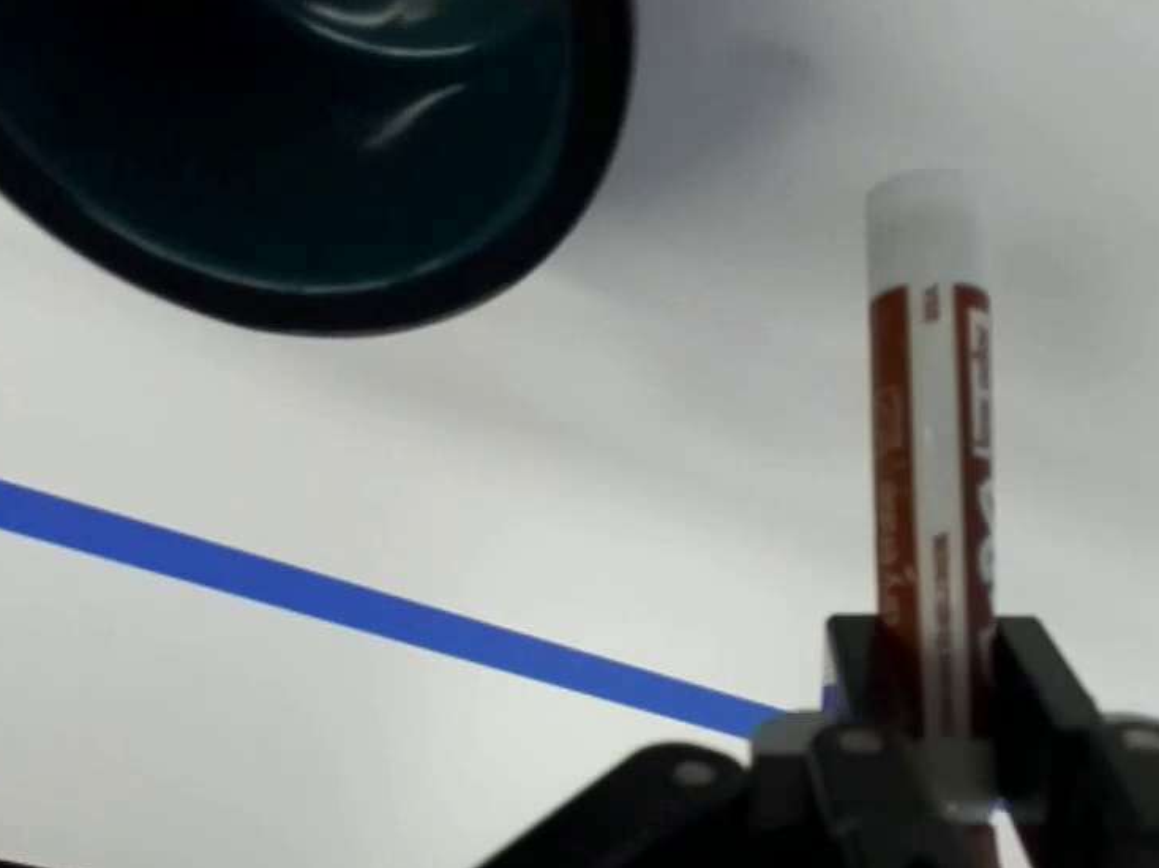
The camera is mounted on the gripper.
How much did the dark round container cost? The photo can't show what the container cost.
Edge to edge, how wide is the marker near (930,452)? 1.7 centimetres
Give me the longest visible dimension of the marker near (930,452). 8.3 centimetres
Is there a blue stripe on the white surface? Yes, there is.
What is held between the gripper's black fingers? A marker with a reddish-brown label
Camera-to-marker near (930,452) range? 16.5 centimetres
